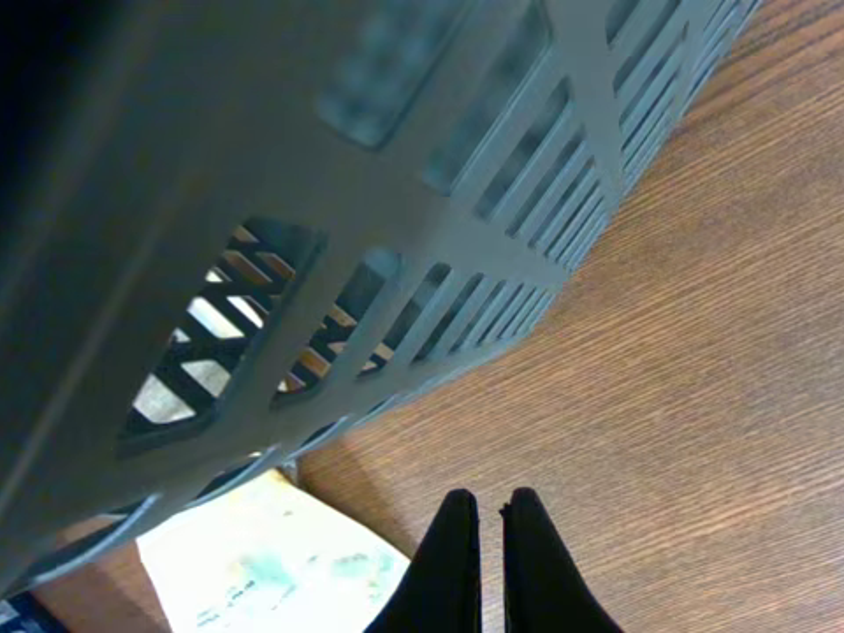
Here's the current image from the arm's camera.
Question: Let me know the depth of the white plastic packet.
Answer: 283 mm

